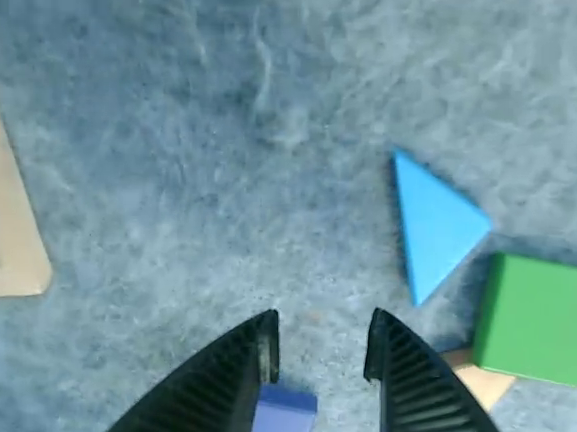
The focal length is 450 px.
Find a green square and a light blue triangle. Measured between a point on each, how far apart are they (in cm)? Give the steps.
Green square: pixel (545, 317), depth ≈ 13.1 cm
Light blue triangle: pixel (433, 224), depth ≈ 12.5 cm
Gap in the image plane ≈ 4.3 cm
Depth gap = 13.1 - 12.5 = 0.6 cm
Total distance = √(gap in the image plane² + depth gap²) = √(4.3² + 0.6²) = 4.3 cm
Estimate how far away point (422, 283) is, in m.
0.132
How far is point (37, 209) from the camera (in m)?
0.135
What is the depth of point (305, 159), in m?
0.127
